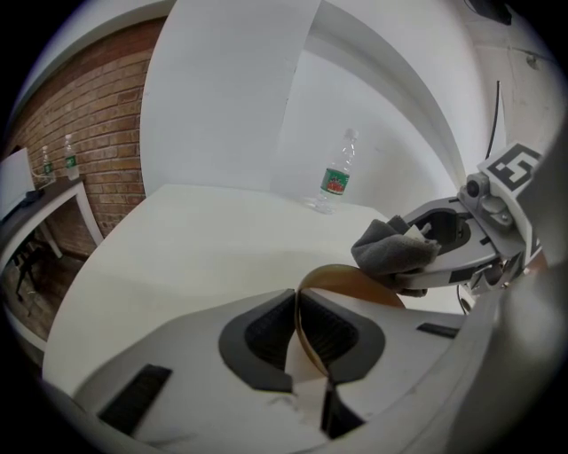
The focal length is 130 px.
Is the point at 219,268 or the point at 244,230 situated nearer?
the point at 219,268

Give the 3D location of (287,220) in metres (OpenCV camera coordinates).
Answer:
(-0.003, -0.010, 0.289)

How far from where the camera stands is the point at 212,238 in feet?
0.611

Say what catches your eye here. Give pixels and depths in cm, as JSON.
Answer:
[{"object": "bowl", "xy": [355, 282], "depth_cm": 14.4}, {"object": "white table", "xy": [169, 258], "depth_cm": 13.5}]

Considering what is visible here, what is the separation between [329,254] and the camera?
0.227 meters

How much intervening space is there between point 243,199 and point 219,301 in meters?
0.253

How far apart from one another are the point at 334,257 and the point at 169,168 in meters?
0.461

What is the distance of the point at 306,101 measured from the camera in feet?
1.303

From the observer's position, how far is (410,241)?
0.083 meters

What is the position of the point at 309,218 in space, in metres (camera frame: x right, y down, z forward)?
(0.048, -0.015, 0.319)

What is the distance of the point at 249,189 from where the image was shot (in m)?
0.383

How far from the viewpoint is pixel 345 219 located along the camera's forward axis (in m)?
0.368

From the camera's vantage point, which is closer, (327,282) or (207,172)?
(327,282)

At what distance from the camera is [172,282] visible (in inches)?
4.47

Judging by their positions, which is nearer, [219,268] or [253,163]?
[219,268]

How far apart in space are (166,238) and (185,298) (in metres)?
0.106

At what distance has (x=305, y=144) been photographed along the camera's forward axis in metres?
0.494

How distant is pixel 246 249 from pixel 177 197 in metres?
0.229
